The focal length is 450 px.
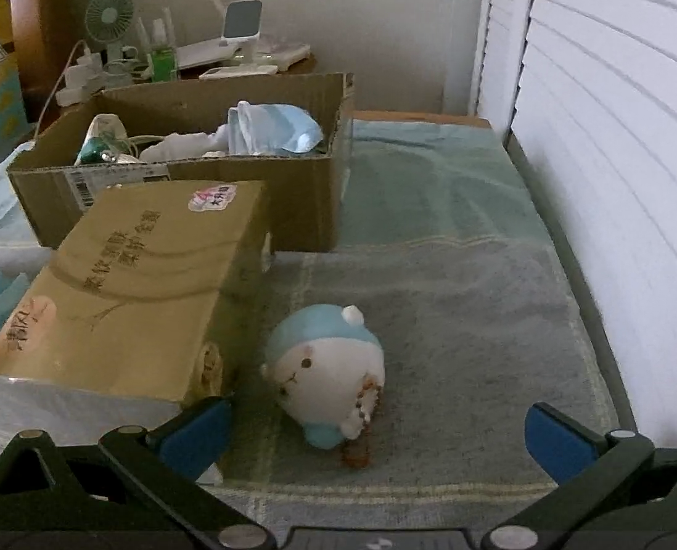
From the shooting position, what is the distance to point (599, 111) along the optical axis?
24.0cm

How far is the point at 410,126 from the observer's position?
1.339 feet

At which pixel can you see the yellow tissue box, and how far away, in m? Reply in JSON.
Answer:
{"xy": [130, 301], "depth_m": 0.156}

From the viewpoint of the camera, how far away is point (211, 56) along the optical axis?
78.9 centimetres

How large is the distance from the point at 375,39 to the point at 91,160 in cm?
76.8

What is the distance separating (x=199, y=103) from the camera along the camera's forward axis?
0.346 meters

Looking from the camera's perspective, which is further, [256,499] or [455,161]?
[455,161]

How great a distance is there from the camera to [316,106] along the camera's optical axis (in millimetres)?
338

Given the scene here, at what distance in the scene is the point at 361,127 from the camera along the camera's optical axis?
0.404 m

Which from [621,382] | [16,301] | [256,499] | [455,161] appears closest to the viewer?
[256,499]

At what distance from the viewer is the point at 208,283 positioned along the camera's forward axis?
16.4 centimetres

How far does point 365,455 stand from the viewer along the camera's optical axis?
16.8 cm

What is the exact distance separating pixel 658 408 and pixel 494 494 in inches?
3.47

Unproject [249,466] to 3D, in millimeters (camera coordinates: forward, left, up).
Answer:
(169, 36, -75)

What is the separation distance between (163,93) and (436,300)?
0.280 m

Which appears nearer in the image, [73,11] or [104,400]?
[104,400]

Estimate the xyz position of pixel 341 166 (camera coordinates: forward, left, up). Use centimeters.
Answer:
(27.9, -0.1, 6.7)

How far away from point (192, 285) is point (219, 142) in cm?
17.4
